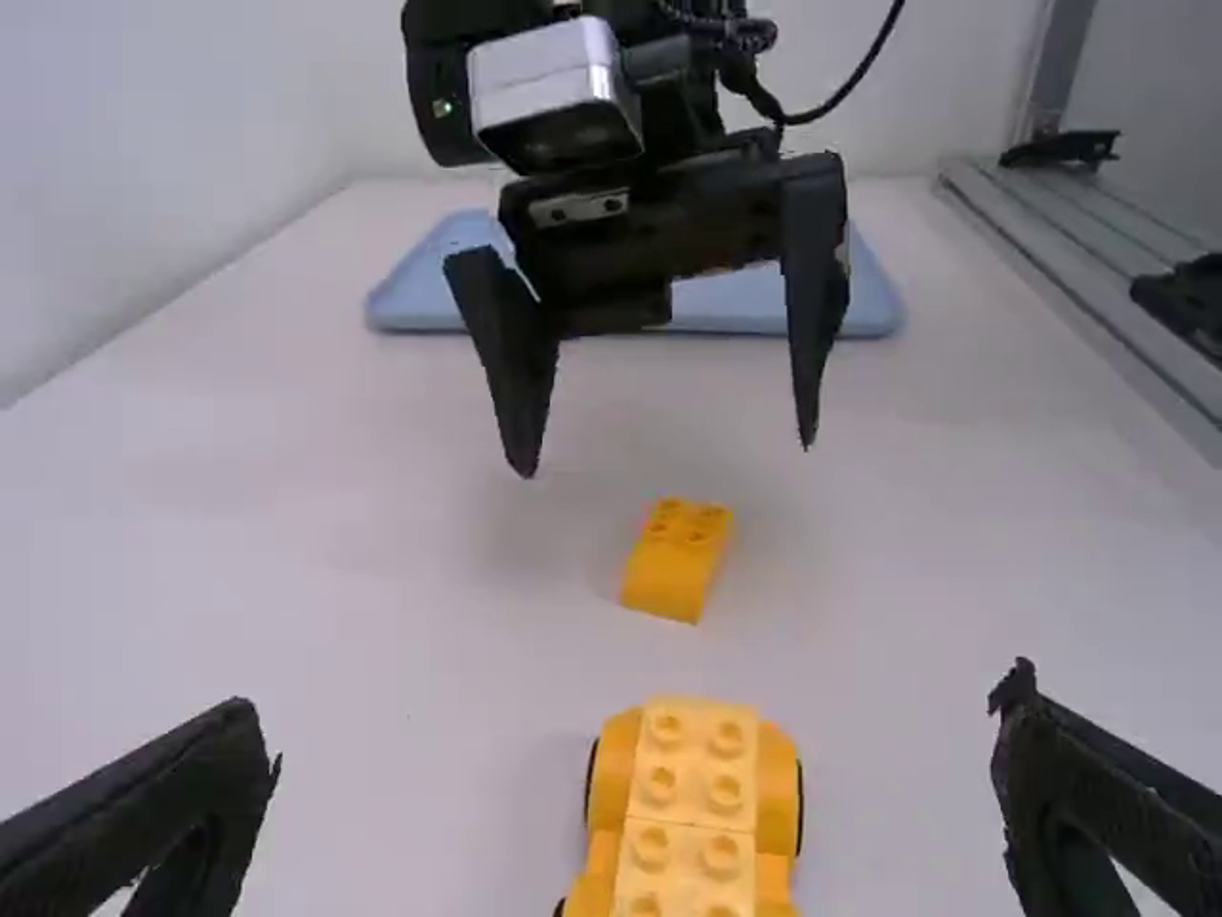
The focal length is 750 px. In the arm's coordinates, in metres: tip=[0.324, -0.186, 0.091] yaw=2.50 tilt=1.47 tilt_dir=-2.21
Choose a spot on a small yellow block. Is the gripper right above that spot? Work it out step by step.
Small yellow block: pixel (673, 558)
Spot straight below the gripper: below the image
Offset right in the image ≈ 0.010 m
Offset up in the image ≈ 0.164 m
Image right, in the arm's axes = (cos(yaw), sin(yaw)) = (cos(2.50), sin(2.50)) = (-0.801, 0.598)
Image up, in the arm's axes = (-sin(yaw), cos(yaw)) = (-0.598, -0.801)
Move = offset right × image right + offset up × image up = 0.010 × (-0.801, 0.598) + 0.164 × (-0.598, -0.801) = (-0.106, -0.125) m
Target = tip + move = (0.324, -0.186) + (-0.106, -0.125) = (0.218, -0.311) m
Length of the move = √((-0.106)² + (-0.125)²) = 0.164 m
Lined up (within 0.02 m)? 0.164 ≥ 0.02, so no
